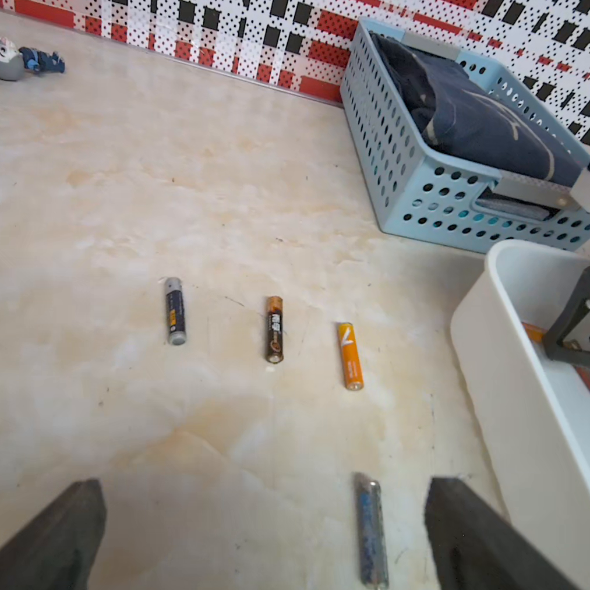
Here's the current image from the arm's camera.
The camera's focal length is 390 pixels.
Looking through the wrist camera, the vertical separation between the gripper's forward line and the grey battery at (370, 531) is 9.9 centimeters down.
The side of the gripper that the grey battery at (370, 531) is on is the right.
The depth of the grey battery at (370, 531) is 18.9 centimeters.
